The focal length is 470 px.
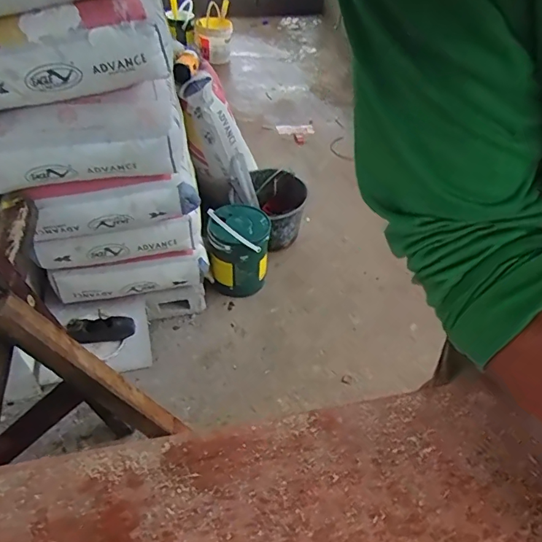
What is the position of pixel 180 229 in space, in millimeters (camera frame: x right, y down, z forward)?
(-213, -98, 1115)

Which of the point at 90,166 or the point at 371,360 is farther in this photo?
the point at 371,360

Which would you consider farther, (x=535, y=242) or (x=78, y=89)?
(x=78, y=89)

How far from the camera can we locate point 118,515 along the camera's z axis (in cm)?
43.4

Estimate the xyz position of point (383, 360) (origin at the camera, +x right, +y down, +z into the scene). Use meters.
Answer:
(0.306, 0.242, 1.264)

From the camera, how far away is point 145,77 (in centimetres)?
85.3

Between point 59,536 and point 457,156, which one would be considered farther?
point 59,536

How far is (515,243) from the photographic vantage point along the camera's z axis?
0.906 feet

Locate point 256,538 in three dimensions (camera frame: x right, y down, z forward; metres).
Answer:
(-0.013, 0.249, 0.428)

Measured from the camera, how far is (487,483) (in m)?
0.482

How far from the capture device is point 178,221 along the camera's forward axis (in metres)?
1.092

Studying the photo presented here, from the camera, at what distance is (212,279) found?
137.7cm

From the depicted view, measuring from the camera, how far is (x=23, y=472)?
1.500 ft

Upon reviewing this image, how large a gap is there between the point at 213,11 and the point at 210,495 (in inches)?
101.89

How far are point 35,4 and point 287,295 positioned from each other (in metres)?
0.971

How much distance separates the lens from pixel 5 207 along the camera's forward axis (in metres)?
0.881

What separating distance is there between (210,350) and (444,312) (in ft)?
3.376

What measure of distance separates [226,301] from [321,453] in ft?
3.040

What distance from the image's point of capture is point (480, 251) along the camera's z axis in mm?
278

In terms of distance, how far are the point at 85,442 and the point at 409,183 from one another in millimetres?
1022

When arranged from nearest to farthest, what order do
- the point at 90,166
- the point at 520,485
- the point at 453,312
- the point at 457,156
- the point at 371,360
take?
1. the point at 457,156
2. the point at 453,312
3. the point at 520,485
4. the point at 90,166
5. the point at 371,360

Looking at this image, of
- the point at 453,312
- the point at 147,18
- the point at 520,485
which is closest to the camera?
the point at 453,312

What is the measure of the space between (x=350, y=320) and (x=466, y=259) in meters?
1.129
